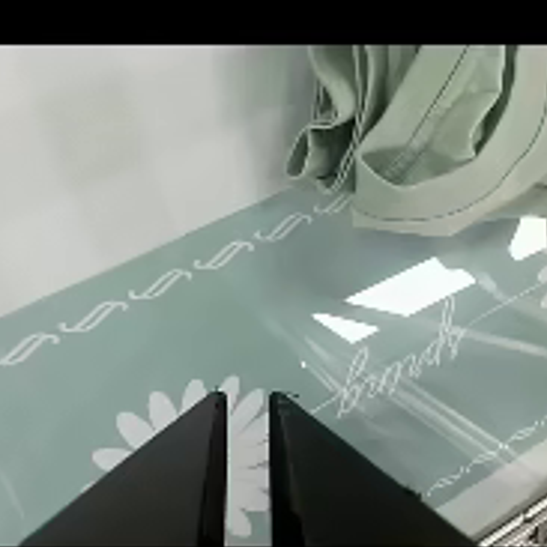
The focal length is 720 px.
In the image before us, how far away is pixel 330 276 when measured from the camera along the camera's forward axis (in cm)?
38.5

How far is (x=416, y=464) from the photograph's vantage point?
1.523 feet

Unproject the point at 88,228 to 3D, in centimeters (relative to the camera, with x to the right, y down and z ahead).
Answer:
(-8.1, -2.0, 31.5)

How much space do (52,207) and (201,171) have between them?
2.74 inches

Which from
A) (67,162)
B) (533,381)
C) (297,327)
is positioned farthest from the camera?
(533,381)

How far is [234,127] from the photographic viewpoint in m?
0.334

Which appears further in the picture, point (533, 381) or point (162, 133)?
point (533, 381)

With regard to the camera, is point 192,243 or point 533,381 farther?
point 533,381

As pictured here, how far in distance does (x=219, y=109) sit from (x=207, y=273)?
0.255 ft

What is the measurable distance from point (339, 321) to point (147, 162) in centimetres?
14.2

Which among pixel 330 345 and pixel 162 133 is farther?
pixel 330 345

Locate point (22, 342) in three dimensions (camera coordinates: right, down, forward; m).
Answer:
(-0.112, 0.031, 0.316)

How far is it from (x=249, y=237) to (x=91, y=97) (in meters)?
0.101

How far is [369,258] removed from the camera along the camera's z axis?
0.394 meters

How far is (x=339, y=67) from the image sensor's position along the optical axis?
0.329m

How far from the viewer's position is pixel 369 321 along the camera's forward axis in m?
0.408

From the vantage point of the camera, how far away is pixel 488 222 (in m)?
0.429

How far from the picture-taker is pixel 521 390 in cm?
49.2

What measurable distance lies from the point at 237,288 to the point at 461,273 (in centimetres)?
14.8

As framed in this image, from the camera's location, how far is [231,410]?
381mm

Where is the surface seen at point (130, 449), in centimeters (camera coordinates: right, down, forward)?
(-7.3, 8.9, 35.9)

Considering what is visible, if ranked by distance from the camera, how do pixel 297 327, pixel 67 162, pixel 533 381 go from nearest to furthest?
pixel 67 162, pixel 297 327, pixel 533 381

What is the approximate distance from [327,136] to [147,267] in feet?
0.343
